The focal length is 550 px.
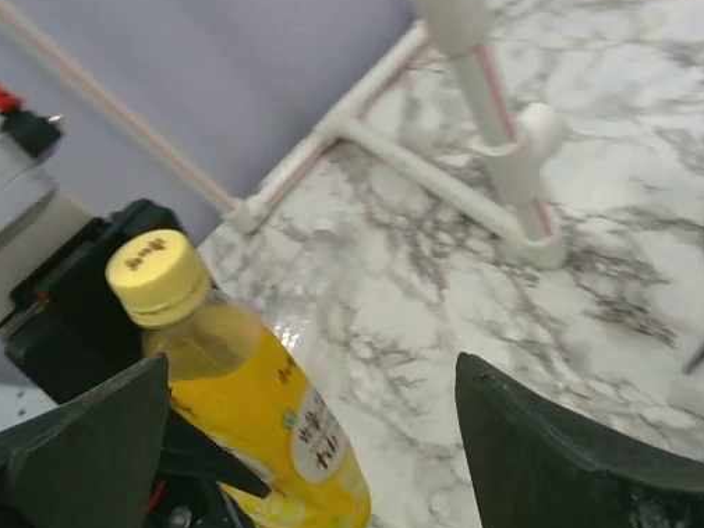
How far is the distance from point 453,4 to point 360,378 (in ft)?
1.197

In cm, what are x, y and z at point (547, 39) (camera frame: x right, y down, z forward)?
(22.8, -26.2, 66.0)

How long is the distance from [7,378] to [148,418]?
2.643ft

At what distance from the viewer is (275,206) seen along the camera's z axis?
75.6cm

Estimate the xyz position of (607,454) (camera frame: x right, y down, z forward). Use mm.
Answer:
(37, 27, 78)

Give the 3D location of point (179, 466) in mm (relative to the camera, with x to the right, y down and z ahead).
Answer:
(-77, 90, 235)

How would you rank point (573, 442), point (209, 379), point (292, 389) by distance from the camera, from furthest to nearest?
point (292, 389) → point (209, 379) → point (573, 442)

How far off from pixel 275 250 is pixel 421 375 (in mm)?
285

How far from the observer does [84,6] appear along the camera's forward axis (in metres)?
0.606

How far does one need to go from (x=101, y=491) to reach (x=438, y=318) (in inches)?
18.11

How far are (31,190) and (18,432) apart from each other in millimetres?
105

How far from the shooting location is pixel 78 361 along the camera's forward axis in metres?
0.201

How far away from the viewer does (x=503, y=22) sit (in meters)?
0.713

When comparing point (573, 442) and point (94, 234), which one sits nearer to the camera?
point (573, 442)

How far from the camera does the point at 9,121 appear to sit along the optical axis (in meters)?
0.182

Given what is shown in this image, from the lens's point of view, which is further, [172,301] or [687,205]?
[687,205]

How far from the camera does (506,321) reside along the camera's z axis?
504mm

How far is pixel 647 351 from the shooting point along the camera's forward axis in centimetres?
43.2

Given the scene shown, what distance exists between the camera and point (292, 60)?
778 mm

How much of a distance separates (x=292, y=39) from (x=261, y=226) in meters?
0.260

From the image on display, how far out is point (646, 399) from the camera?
16.35 inches

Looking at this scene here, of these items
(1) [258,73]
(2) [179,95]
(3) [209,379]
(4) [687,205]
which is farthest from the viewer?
(1) [258,73]

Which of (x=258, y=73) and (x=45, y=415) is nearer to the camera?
(x=45, y=415)
